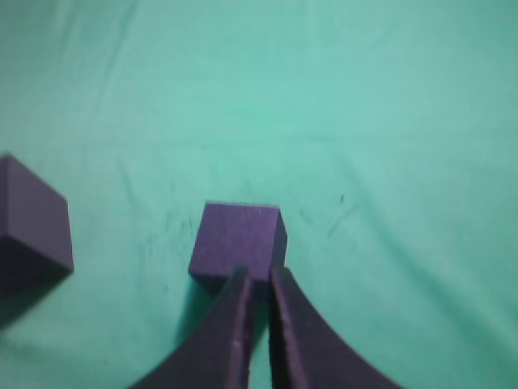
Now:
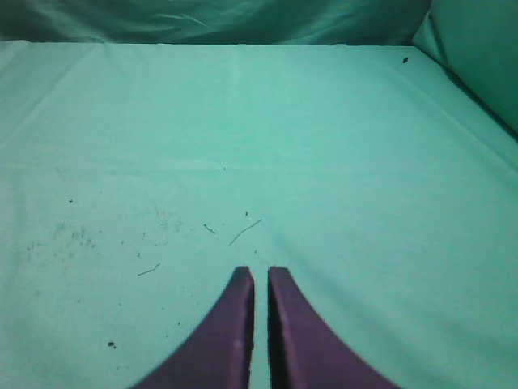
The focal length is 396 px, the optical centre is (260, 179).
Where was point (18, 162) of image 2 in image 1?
[116, 140]
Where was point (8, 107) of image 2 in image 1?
[89, 67]
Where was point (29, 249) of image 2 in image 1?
[149, 241]
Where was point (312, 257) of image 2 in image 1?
[413, 249]
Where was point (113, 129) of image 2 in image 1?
[194, 89]
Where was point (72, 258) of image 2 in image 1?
[186, 250]
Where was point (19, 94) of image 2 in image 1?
[95, 48]
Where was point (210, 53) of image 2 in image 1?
out of view
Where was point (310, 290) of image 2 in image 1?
[411, 288]
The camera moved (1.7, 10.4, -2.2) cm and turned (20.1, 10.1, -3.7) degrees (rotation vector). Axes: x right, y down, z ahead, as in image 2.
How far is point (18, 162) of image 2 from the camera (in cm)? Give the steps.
Match in image 1: (116, 140)
Lens distortion: small
Without the rotation = (116, 140) rotated by (-20.1, -10.1, 3.7) degrees = (24, 271)
Disparity in y = 271 - 162 = 109 px
Pixels from centre = 271 - 179 = 92 px
Depth = (focal length * move down - pixels from centre * move ahead) / disparity = (396 * 10.4 - 92 * (-2.2)) / 109 = (4118.4 - (-202.4)) / 109 = 4320.8 / 109 = 39.6 cm
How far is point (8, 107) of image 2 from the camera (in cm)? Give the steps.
Match in image 1: (89, 67)
Lens distortion: small
Without the rotation = (89, 67) rotated by (-20.1, -10.1, 3.7) degrees = (11, 192)
Disparity in y = 192 - 107 = 85 px
Pixels from centre = 192 - 179 = 13 px
Depth = (focal length * move down - pixels from centre * move ahead) / disparity = (396 * 10.4 - 13 * (-2.2)) / 85 = (4118.4 - (-28.6)) / 85 = 4147 / 85 = 48.8 cm
